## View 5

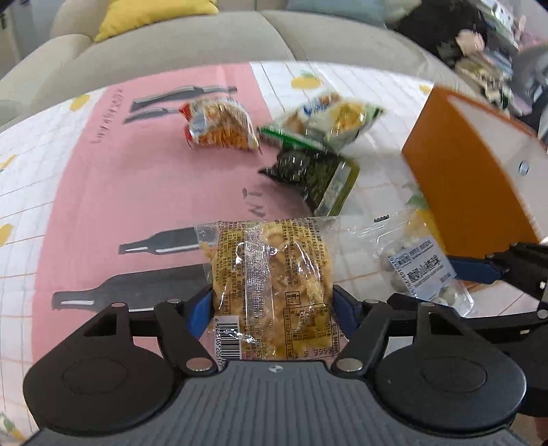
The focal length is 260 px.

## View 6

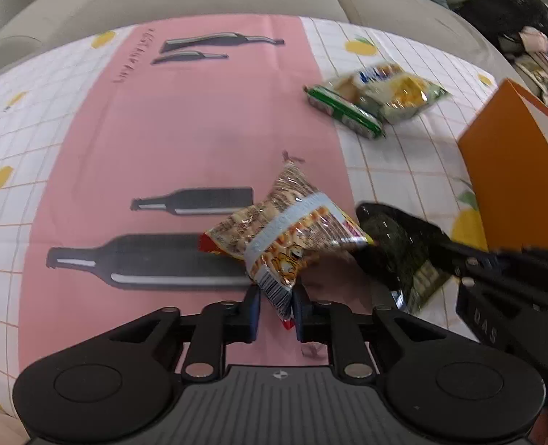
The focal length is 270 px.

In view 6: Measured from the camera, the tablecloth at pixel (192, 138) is 232 mm away.
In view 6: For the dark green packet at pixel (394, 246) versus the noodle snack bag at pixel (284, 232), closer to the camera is the noodle snack bag.
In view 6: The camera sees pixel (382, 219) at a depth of 185 mm.
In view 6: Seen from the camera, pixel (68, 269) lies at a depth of 168 mm.
